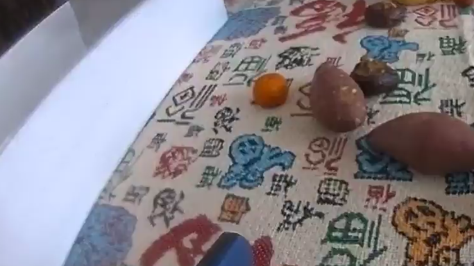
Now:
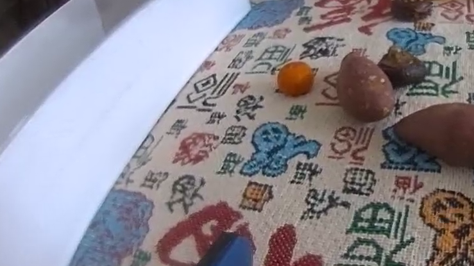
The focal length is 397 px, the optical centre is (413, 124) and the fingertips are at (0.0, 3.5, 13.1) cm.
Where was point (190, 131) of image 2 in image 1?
[169, 144]
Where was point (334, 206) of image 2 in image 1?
[309, 217]
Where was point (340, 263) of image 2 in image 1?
out of view
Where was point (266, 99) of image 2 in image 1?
[242, 110]
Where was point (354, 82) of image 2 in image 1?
[326, 93]
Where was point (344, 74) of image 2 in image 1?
[317, 85]
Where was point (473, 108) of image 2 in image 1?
[444, 116]
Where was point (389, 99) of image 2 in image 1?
[361, 110]
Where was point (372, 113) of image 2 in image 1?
[344, 124]
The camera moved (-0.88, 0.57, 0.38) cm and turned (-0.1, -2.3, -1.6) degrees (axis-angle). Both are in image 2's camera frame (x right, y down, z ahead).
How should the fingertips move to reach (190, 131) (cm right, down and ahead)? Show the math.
Match in image 1: (169, 144)
Lens distortion: too large to triangulate
Depth by eye ≈ 30.7 cm
Right of the camera ≈ -19.5 cm
Down from the camera ≈ 0.6 cm
Offset = (right, down, depth) - fingertips = (-19.5, 0.6, 30.7) - (0.0, 3.5, 13.1) = (-19.5, -2.9, 17.6) cm
Would closing now pinch that exact spot? no
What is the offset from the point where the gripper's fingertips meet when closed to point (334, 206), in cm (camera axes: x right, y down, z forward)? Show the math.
Match in image 1: (309, 217)
Lens distortion: too large to triangulate
Depth by eye ≈ 23.7 cm
Right of the camera ≈ -4.9 cm
Down from the camera ≈ 5.1 cm
Offset = (right, down, depth) - fingertips = (-4.9, 5.1, 23.7) - (0.0, 3.5, 13.1) = (-4.9, 1.6, 10.6) cm
Would closing now pinch that exact spot? no
